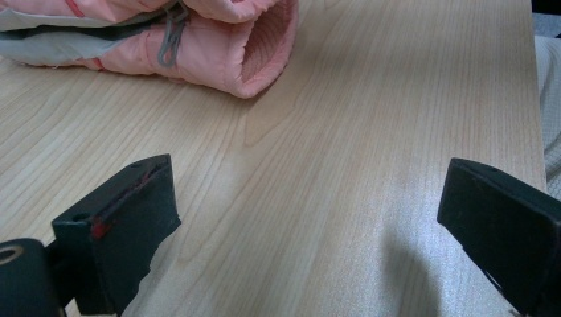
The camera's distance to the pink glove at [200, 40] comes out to fourteen centimetres.
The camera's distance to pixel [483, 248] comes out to eight centimetres.
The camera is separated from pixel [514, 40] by seventeen centimetres.
